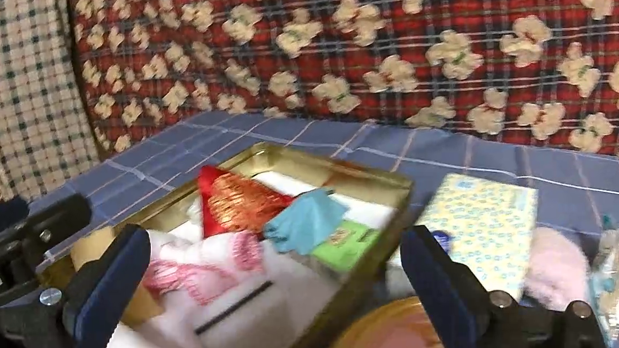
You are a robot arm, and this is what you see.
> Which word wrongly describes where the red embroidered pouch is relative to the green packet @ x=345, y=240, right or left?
right
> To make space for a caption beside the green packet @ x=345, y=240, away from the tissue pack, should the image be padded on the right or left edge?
left
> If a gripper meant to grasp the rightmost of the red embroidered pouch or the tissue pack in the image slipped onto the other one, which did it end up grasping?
the red embroidered pouch
